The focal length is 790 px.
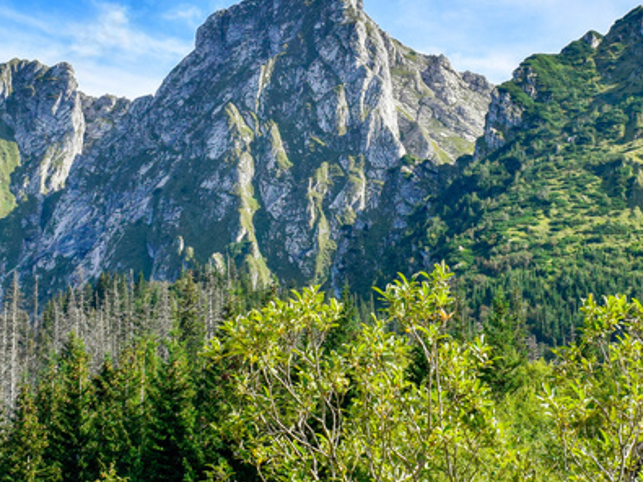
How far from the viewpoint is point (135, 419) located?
8070cm

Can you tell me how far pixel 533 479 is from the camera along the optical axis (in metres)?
13.7

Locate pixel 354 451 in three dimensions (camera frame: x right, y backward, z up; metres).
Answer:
(0.59, -12.69, -3.20)

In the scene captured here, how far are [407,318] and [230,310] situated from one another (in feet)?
227

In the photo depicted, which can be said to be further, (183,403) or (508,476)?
(183,403)

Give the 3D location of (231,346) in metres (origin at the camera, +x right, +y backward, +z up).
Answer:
(-1.29, -12.85, -1.59)

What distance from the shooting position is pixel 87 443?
81760 millimetres

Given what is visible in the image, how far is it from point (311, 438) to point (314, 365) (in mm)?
2168

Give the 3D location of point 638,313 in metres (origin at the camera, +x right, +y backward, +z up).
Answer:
(4.84, -11.70, -1.13)

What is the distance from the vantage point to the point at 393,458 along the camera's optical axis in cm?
1254

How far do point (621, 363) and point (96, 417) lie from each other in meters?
77.1

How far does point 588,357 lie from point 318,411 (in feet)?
16.2

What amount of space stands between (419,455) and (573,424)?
240cm

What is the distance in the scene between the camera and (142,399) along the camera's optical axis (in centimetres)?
8480

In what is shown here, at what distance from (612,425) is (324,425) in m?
4.32

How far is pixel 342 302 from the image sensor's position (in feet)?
46.8

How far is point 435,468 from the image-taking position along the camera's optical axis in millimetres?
12652

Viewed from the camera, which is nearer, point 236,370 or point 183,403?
point 236,370

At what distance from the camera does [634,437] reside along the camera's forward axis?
10991mm

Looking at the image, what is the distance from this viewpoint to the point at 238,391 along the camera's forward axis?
12893 mm
